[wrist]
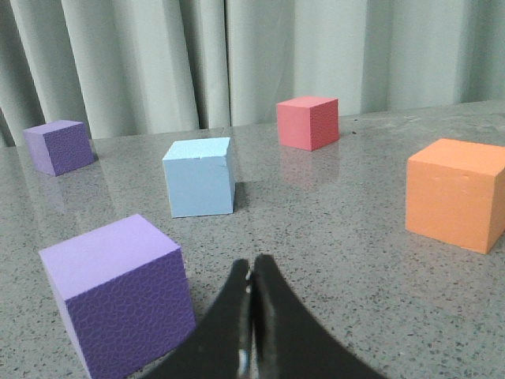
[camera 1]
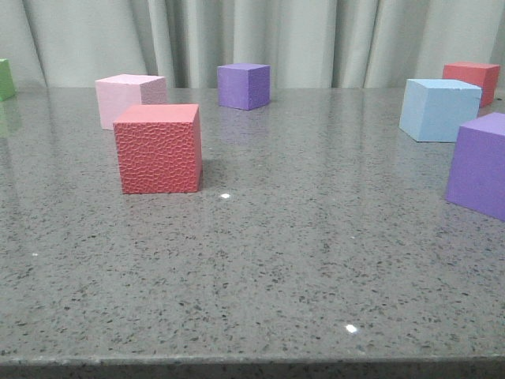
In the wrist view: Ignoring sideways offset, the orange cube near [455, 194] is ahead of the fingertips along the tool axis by 6 inches.
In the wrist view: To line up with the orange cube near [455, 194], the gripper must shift right.
